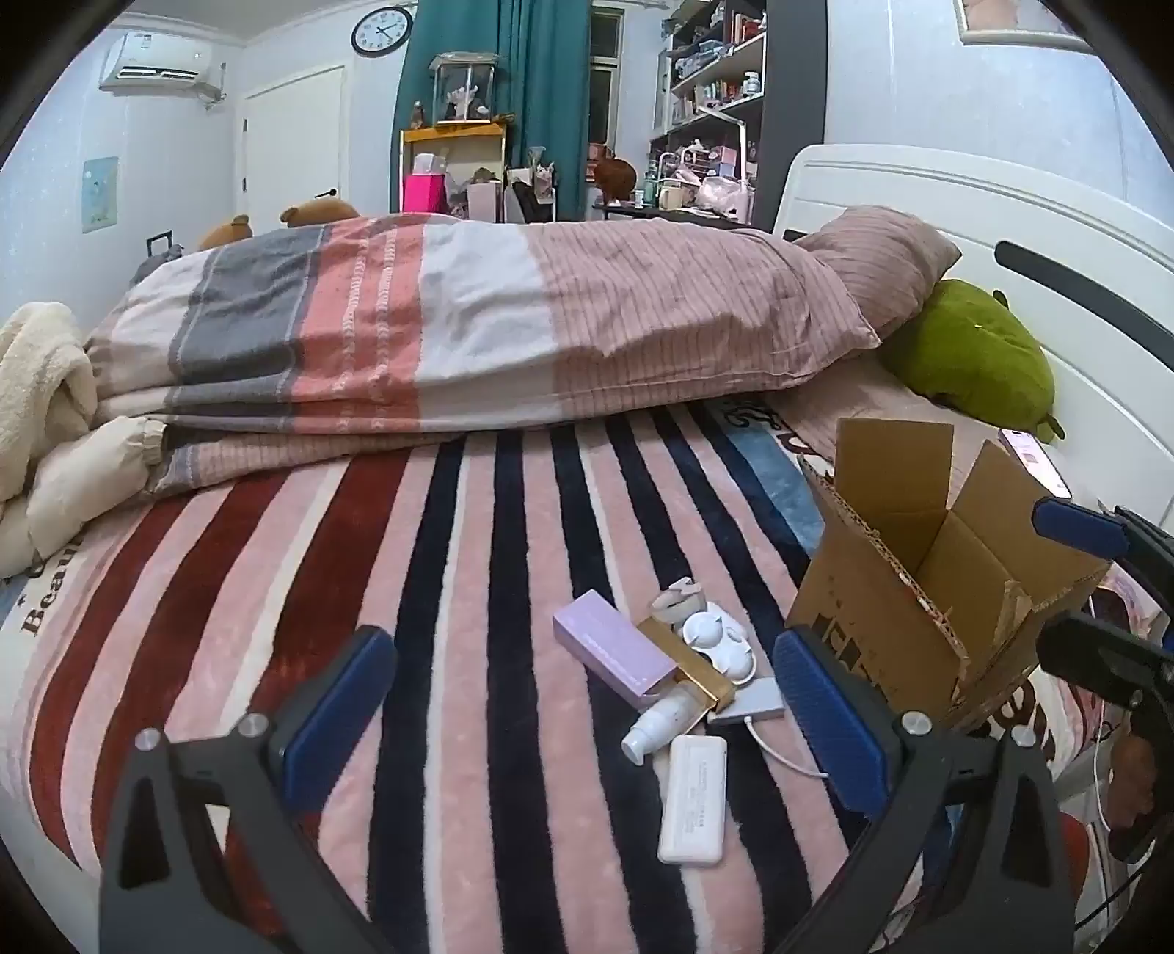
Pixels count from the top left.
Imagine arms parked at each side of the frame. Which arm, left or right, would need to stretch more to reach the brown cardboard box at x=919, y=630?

left

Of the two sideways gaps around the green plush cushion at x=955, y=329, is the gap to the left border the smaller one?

no

